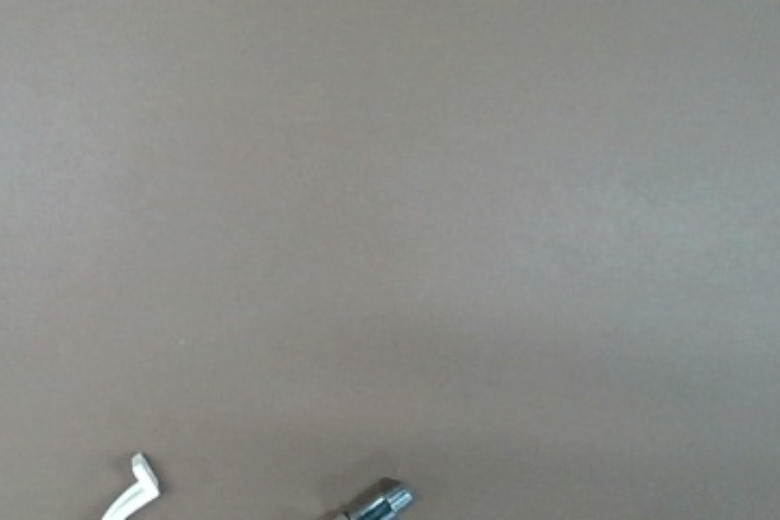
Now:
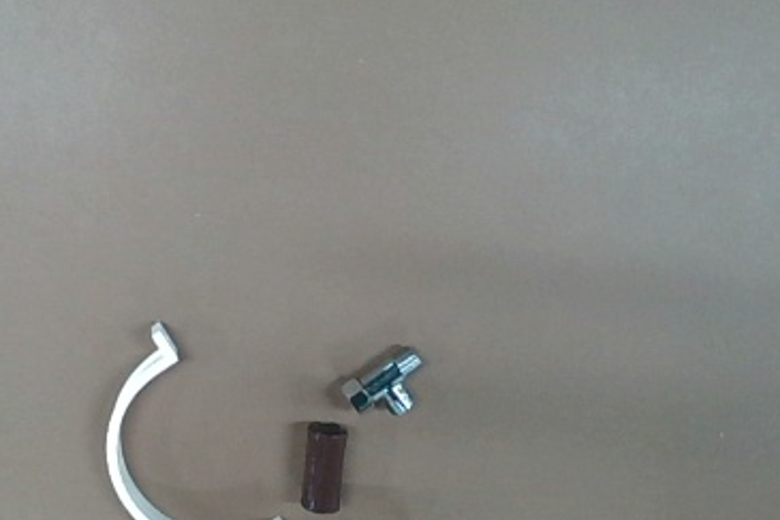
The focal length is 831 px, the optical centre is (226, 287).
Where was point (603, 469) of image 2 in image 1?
out of view
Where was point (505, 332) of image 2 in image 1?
[499, 466]
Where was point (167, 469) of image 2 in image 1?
out of view
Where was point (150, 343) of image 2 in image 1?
[130, 475]
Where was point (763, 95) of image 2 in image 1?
[750, 227]
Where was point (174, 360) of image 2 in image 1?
[154, 494]
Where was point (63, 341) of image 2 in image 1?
[38, 472]
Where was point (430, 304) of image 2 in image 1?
[421, 436]
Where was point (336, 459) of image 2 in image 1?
out of view
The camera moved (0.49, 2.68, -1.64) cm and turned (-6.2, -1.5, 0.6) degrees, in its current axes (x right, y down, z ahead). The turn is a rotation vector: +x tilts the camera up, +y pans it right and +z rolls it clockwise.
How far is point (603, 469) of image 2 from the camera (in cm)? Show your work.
In image 1: out of view, so can't triangulate
Depth by eye ≈ 62.3 cm
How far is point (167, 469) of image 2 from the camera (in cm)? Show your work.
In image 1: out of view, so can't triangulate
Depth by eye ≈ 62.0 cm
